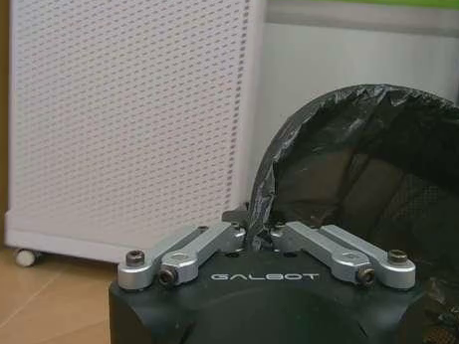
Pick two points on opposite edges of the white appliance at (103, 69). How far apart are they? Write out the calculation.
Actual span ≈ 55.9 cm
Edge pixels: (12, 68), (256, 73)
Apparent span = √((256 - 12)² + (73 - 68)²) = 244 px
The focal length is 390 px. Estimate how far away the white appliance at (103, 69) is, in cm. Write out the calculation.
Distance from the camera = focal length · actual span / apparent span = 390 · 55.9 / 244 = 89.3 cm
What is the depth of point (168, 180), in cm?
87.9
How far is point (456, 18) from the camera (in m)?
1.23
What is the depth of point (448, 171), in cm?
26.6
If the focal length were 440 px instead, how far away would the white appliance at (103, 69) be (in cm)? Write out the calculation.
Distance from the camera = focal length · actual span / apparent span = 440 · 55.9 / 244 = 100.8 cm
